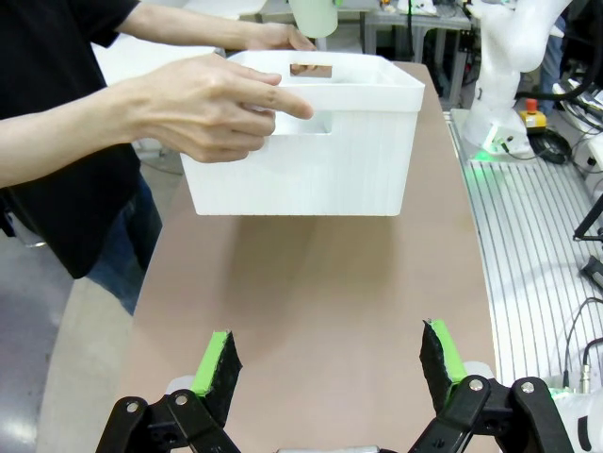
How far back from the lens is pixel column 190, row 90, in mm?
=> 240 mm
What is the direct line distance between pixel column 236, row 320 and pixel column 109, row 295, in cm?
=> 142.8 cm
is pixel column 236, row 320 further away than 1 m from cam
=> nope
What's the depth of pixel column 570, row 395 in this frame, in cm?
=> 41.3 cm
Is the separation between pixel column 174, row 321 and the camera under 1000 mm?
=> yep
